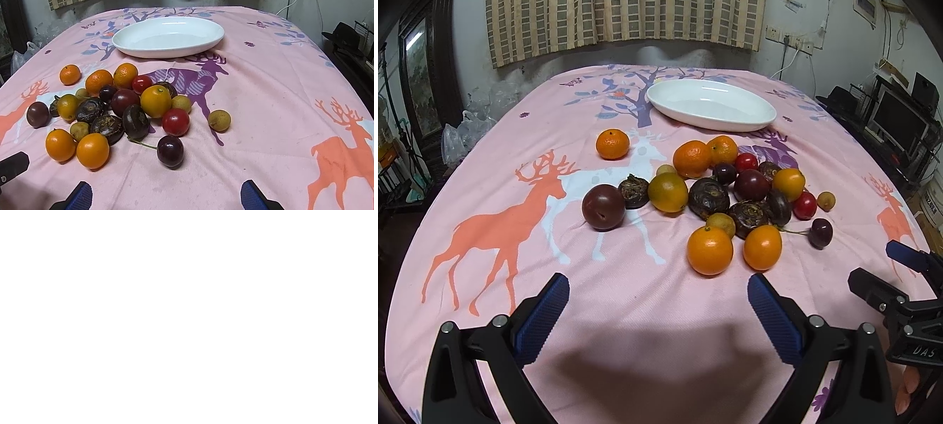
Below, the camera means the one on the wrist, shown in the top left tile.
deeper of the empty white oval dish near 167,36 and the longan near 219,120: the empty white oval dish
